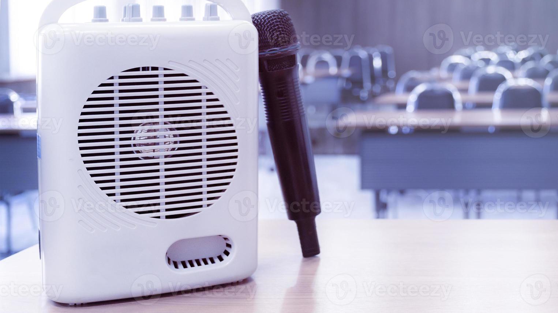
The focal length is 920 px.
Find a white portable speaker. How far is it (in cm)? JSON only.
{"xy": [148, 147], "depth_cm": 82.2}
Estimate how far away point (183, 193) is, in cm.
84.5
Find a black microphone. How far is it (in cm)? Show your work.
Pixel: (288, 123)
Opposite edges: (269, 11), (309, 255)
Apparent size = sqrt((309 - 269)**2 + (255 - 11)**2) = 247 px
True size ~ 25.2 cm
Depth = focal length * true size / apparent size = 920 * 25.2 / 247 = 93.9 cm
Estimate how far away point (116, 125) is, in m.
0.811
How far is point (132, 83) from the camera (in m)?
0.816
